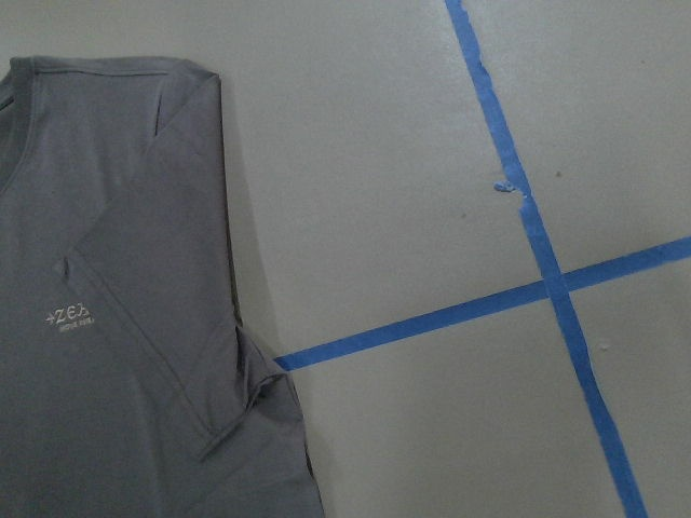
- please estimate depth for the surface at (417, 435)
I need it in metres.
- Roughly 0.276 m
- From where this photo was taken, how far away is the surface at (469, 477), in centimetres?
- Roughly 26.6 cm
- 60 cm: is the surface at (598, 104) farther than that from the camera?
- Nope
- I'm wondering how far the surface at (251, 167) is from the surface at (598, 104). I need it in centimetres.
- Roughly 20.8 cm
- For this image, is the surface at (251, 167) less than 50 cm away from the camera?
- Yep
